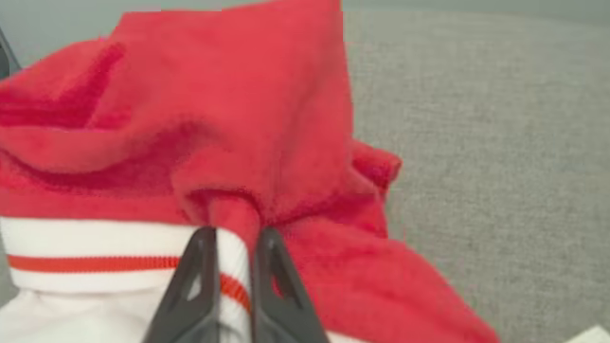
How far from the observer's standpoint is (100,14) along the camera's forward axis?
650mm

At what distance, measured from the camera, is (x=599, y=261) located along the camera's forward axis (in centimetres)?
17.3

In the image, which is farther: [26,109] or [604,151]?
[604,151]

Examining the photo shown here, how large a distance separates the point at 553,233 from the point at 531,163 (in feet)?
0.116

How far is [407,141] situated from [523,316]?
87mm

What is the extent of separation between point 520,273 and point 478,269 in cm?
1.3

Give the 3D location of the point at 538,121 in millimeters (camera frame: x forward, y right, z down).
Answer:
(224, 101, -21)

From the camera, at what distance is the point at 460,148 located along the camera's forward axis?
0.212m

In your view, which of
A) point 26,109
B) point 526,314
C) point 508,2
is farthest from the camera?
point 508,2

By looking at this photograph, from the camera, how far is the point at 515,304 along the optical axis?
161 mm

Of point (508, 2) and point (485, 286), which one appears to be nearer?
point (485, 286)

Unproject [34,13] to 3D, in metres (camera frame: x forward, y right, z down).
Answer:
(0.666, -0.411, -0.246)

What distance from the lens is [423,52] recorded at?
26.6 cm

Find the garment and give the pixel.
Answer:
[202, 126]

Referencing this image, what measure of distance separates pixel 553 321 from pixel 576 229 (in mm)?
41

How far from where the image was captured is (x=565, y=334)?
0.505 ft

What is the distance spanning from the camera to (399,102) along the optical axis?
235 mm

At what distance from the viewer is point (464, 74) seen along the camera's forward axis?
25.0 cm
